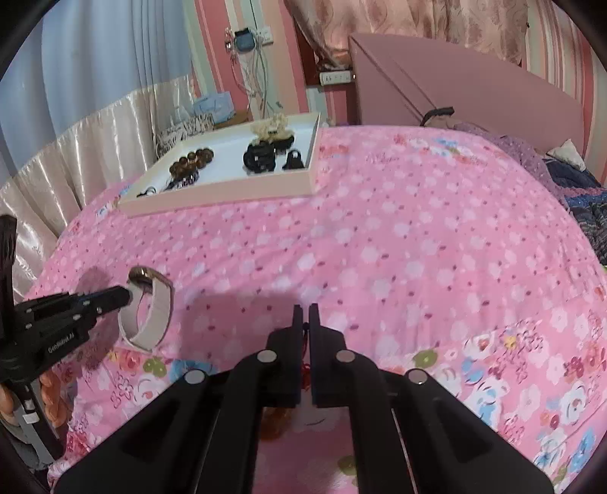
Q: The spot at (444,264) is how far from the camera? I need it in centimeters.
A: 16.5
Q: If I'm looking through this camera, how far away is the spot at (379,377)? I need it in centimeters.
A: 6.4
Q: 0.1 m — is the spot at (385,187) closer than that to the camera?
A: no
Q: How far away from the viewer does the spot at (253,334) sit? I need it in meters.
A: 0.156
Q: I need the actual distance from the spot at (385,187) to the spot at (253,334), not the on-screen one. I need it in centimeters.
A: 20.2
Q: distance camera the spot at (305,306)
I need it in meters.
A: 0.166
